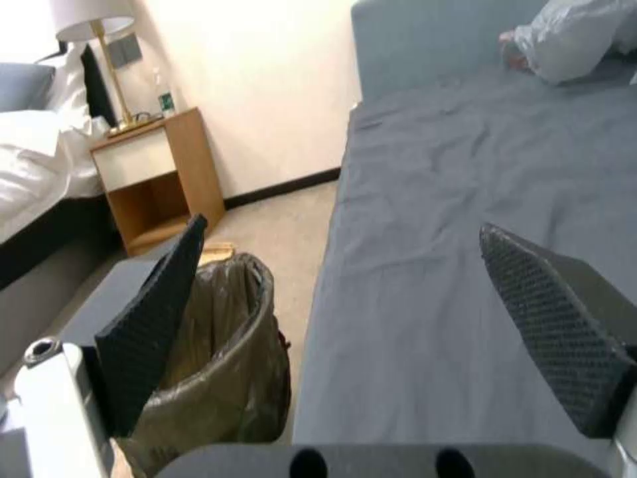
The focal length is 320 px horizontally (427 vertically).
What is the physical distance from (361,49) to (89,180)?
3.953 feet

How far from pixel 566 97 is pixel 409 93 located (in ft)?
1.62

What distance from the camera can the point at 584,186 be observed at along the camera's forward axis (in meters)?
0.35

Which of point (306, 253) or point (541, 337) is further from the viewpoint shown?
point (306, 253)

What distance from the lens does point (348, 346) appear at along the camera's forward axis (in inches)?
10.32

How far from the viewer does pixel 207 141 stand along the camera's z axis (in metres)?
1.59

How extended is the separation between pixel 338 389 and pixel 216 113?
5.011ft

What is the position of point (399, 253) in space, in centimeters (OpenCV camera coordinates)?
(8.4, 1.0, 34.1)

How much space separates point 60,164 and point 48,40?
58.1cm

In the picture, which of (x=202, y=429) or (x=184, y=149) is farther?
(x=184, y=149)

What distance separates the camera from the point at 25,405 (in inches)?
2.39

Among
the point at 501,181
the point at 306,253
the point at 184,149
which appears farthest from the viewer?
the point at 184,149

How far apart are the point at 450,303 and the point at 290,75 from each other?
1371 mm

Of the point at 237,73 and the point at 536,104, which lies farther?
the point at 237,73

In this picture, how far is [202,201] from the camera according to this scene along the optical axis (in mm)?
1494

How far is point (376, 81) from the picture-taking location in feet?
4.23

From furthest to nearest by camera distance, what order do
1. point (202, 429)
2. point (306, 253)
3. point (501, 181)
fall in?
point (306, 253) → point (501, 181) → point (202, 429)

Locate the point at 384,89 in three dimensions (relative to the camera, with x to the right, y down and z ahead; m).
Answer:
(0.260, -0.454, 1.292)

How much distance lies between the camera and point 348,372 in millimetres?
242

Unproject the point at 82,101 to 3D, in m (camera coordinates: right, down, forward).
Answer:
(-1.100, -0.484, 1.489)

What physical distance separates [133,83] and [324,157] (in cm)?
96.0

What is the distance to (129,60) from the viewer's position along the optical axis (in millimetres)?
1517

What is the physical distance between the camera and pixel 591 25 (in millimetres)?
546
